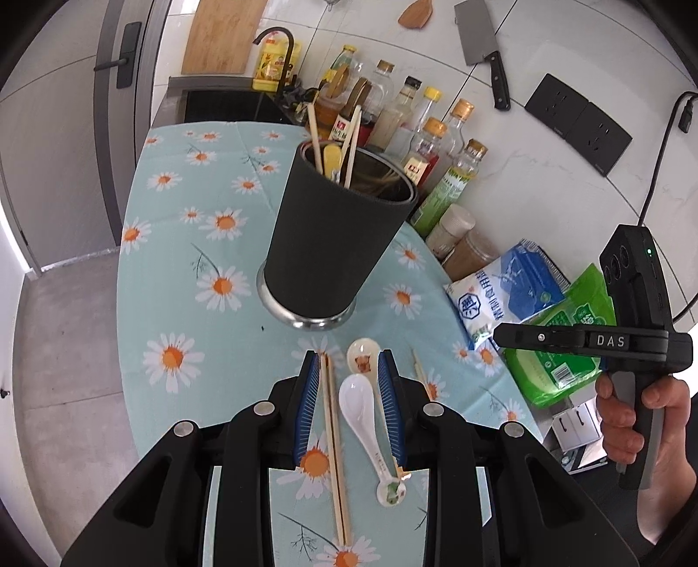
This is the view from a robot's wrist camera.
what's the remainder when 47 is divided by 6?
The remainder is 5.
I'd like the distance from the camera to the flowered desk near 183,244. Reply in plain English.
Looking through the camera, the flowered desk near 183,244 is about 11.1 inches away.
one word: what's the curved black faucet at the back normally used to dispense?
Water
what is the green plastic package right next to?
a blue and white package
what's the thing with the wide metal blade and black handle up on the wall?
a cleaver
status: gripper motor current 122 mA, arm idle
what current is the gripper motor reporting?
The gripper motor current is 122 mA.
